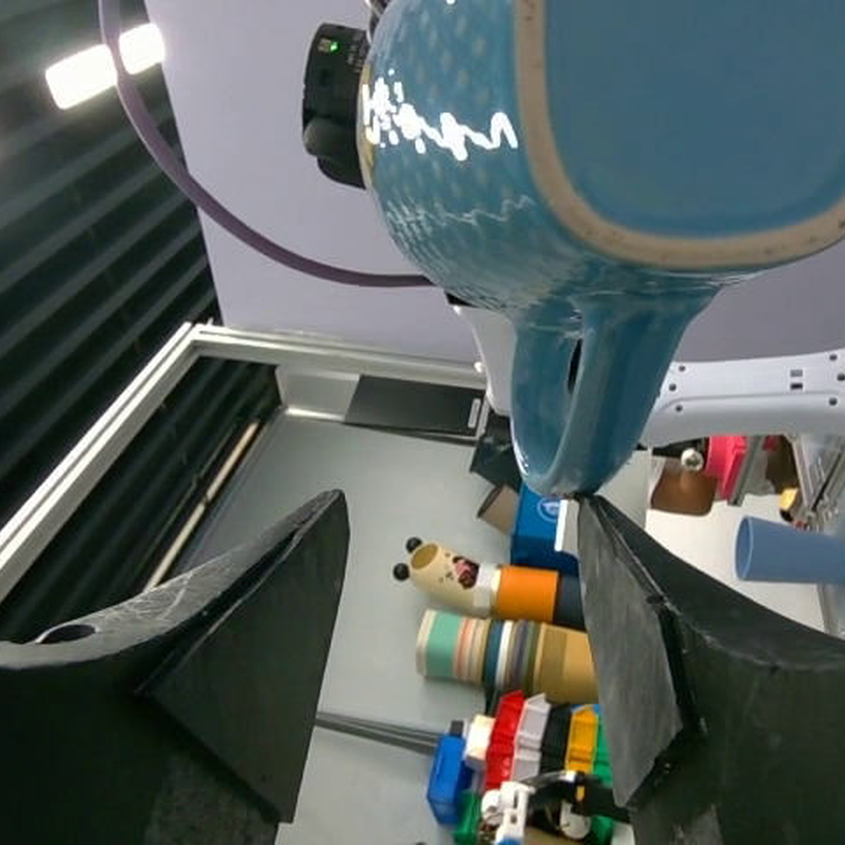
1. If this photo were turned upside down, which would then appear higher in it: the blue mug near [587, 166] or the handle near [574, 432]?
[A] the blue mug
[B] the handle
B
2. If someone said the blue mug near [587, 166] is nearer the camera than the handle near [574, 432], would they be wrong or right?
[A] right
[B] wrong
A
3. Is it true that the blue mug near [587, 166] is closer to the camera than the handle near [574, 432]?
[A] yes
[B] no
A
